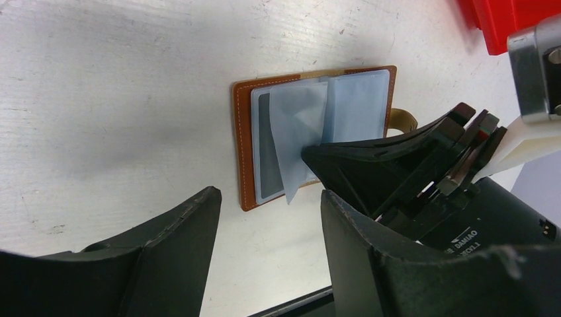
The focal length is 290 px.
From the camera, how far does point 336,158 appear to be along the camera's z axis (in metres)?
0.21

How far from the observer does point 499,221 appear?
14.7 centimetres

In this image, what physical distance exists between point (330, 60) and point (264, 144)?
0.288 ft

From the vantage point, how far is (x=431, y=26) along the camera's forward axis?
28.4 cm

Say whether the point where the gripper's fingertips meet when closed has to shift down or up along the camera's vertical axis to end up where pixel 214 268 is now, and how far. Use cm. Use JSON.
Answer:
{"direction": "down", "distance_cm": 7.7}

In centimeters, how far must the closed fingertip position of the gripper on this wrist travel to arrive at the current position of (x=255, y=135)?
7.4

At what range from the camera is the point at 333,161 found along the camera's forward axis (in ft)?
0.71

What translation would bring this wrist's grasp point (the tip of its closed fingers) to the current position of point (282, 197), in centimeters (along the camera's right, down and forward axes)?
(0.8, 1.6, 11.3)

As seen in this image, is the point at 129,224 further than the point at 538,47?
Yes

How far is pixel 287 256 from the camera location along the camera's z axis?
0.982 feet

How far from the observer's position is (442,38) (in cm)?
30.2

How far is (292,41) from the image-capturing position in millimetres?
207

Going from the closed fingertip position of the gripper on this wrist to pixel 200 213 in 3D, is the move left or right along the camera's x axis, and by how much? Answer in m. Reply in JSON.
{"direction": "left", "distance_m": 0.026}

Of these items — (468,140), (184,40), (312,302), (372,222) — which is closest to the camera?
(372,222)

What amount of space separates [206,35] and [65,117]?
9.1cm

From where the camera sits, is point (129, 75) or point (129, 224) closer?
point (129, 75)

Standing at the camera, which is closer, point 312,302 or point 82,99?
point 82,99

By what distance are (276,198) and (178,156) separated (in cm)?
9.8

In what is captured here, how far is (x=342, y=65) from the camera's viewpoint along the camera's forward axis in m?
0.24

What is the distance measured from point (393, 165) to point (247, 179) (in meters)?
0.11

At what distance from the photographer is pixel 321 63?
9.02 inches

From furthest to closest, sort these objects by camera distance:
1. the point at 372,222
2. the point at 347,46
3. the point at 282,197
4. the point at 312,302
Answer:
the point at 312,302 → the point at 282,197 → the point at 347,46 → the point at 372,222

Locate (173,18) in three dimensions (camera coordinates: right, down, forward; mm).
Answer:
(-60, -82, 161)

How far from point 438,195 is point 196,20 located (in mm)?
165

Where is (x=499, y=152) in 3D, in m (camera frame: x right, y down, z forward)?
(0.104, -0.004, 0.133)

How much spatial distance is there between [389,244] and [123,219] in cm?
17.6

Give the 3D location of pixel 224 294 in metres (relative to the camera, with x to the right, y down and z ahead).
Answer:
(-0.052, 0.126, 0.271)
